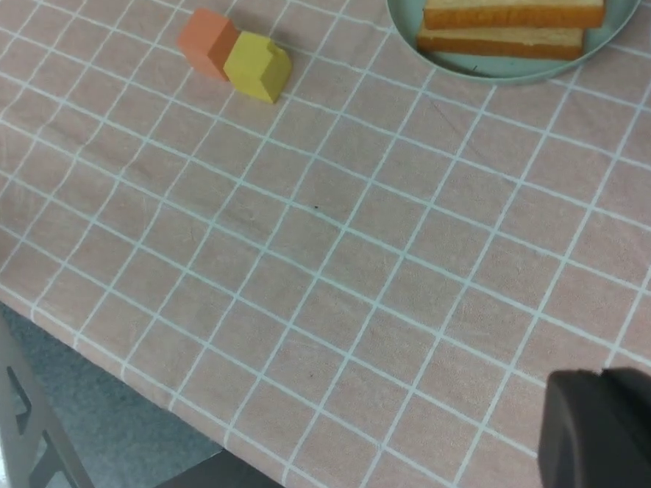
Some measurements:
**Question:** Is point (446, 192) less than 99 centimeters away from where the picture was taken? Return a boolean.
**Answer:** True

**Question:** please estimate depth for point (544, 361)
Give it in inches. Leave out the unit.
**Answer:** 16.7

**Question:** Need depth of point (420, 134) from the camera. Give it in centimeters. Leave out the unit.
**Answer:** 50.1

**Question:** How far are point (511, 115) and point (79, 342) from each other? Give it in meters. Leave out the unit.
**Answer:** 0.365

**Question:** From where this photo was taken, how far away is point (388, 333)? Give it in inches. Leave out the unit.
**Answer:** 17.9

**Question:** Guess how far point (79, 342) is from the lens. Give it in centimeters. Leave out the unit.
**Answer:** 50.9

